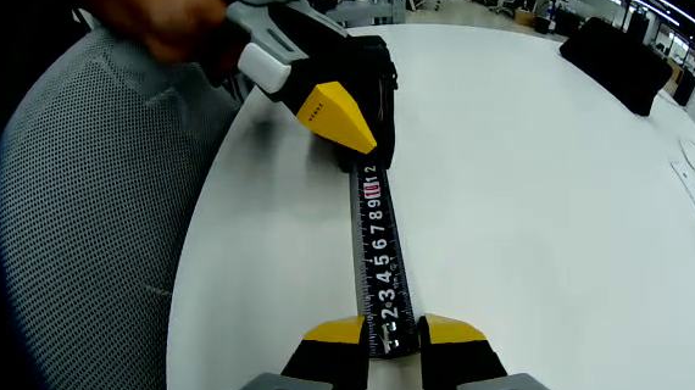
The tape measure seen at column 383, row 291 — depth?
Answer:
Approximately 0.124 m
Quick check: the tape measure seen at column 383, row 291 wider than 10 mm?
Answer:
Yes
